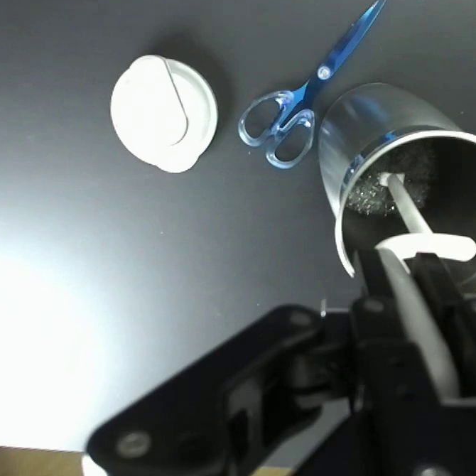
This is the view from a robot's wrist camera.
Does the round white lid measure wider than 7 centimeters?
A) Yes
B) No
A) Yes
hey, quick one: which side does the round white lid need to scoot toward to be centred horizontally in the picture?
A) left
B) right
B) right
